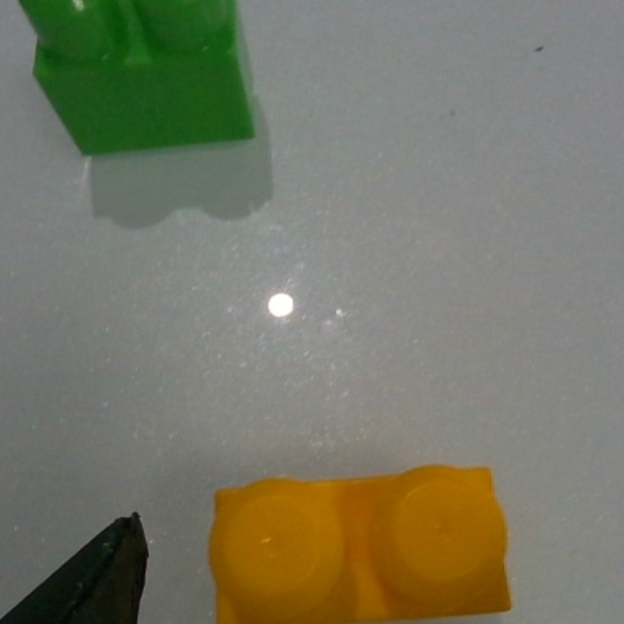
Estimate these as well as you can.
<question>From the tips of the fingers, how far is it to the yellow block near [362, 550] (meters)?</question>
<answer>0.039</answer>
